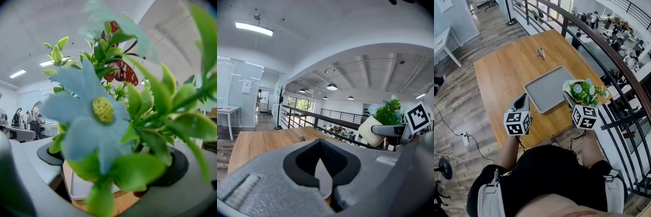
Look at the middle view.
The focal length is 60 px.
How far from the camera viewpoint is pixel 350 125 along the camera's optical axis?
798 millimetres

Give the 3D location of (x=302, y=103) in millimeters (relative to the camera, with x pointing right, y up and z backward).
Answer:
(-2517, 524, -6579)

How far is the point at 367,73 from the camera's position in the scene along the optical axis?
3.561 meters

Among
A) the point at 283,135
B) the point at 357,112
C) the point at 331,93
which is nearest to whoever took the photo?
the point at 283,135

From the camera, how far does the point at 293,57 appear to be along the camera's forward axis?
2.394 metres

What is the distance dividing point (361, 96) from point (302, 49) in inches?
235.24

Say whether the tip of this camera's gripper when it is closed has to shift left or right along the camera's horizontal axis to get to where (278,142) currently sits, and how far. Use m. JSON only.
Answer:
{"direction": "left", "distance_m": 0.427}

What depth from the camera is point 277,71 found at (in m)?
2.054

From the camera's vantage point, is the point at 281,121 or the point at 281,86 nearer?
the point at 281,86

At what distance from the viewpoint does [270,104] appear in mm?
3761

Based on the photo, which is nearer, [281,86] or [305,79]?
[281,86]

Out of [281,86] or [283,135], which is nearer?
[283,135]

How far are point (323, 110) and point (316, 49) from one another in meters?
6.781

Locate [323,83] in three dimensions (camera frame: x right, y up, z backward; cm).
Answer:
(-15.9, 228.9, -567.8)

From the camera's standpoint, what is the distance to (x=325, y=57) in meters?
1.135

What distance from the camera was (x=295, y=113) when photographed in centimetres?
653.0

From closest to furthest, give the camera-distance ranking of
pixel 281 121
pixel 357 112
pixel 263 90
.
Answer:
pixel 281 121 → pixel 263 90 → pixel 357 112

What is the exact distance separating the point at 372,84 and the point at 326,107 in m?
5.303

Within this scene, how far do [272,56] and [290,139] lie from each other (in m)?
3.319

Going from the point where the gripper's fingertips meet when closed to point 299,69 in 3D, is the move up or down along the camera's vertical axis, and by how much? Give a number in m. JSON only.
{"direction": "up", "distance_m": 1.338}

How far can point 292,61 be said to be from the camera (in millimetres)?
2400

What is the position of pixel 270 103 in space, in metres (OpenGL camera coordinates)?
(-3.995, 0.353, -3.797)

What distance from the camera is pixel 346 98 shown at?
6569mm

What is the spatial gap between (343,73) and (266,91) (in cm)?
538.0

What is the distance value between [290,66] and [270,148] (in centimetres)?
328.3

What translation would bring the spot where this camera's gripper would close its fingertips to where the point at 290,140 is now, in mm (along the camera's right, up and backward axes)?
(-347, -274, -444)

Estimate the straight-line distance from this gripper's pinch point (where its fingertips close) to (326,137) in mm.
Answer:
742
